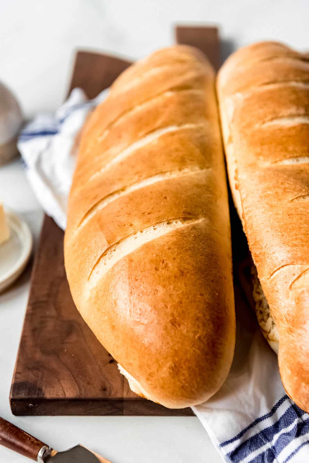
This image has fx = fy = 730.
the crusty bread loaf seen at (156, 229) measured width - 12.5 centimetres
